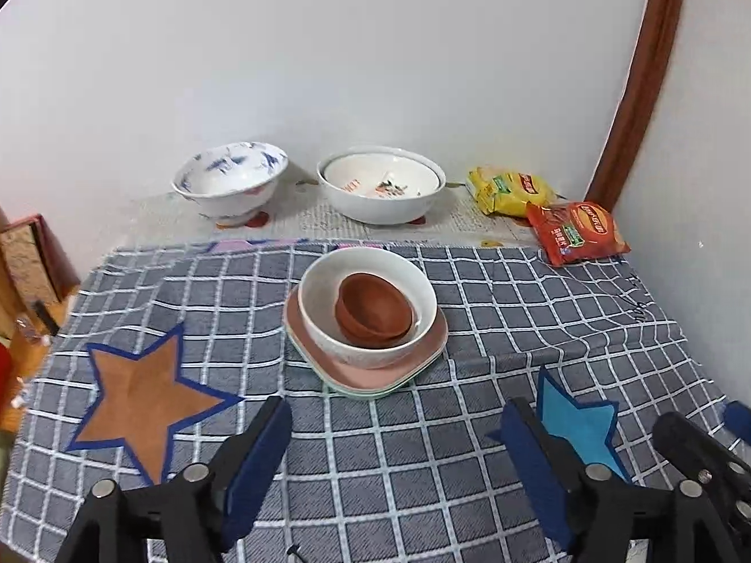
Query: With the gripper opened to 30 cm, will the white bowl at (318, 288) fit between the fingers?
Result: Yes.
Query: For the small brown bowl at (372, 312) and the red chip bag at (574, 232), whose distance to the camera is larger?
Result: The red chip bag, it's more distant.
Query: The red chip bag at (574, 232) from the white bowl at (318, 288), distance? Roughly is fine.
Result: Best guess: 41 cm.
